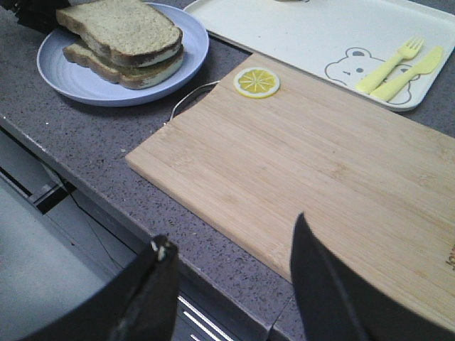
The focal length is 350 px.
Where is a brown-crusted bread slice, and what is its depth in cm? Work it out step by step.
Pixel: (126, 32)
Edges: (75, 33), (182, 33)
Apparent span = 182 - 75 = 107 px
Physical span ≈ 13.5 cm
Depth = focal length * physical span / apparent span = 350 * 13.5 / 107 = 44.2 cm
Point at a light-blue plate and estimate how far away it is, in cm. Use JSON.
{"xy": [75, 81], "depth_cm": 46.6}
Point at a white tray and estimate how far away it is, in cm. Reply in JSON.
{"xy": [334, 39], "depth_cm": 52.9}
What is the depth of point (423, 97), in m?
0.428
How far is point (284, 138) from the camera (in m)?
0.383
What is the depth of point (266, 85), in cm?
43.5
